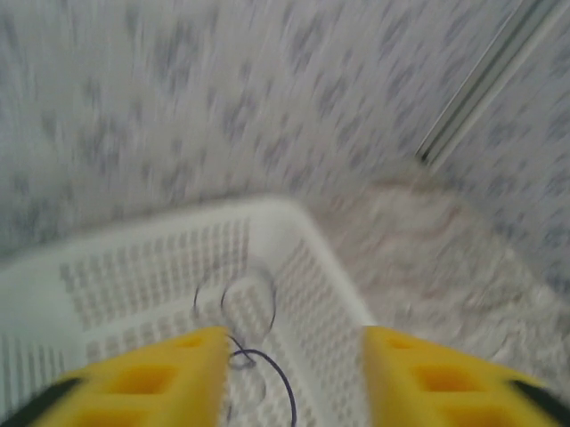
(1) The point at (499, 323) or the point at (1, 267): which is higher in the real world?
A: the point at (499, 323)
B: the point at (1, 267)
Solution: B
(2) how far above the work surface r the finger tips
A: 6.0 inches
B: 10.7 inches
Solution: B
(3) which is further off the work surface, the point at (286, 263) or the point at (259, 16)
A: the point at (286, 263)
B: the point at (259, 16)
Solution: B
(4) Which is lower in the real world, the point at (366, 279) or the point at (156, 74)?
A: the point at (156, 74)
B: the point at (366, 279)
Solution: B
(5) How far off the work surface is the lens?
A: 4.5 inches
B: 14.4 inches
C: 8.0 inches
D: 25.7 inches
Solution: B
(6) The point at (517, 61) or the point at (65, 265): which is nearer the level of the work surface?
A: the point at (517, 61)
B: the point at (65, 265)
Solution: B
